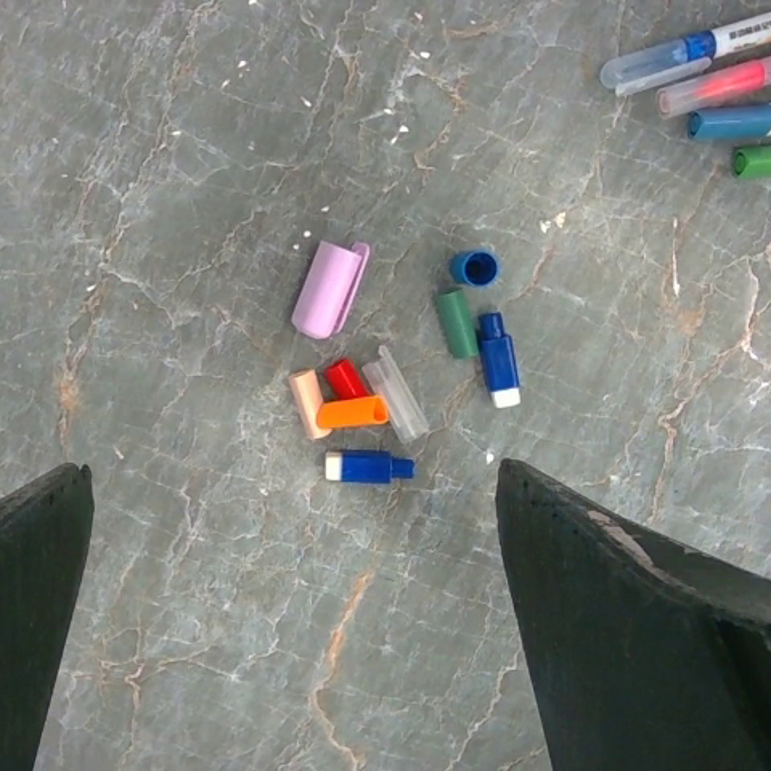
Under 20 centimeters from my fingertips to the orange cap near (347, 413)? Yes.
right of the claw: the purple cap near (338, 264)? Yes.
In gripper-forward terms, how far away is the purple cap near (338, 264) from the tips? Use a full sentence. Counting only the direction the gripper points, the purple cap near (338, 264) is ahead of the jaw tips by 14.4 centimeters.
